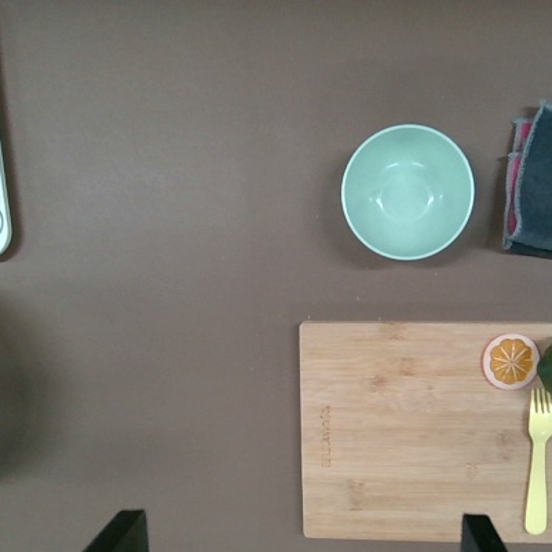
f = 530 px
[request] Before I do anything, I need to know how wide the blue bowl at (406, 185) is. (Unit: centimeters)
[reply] 12.2 cm wide.
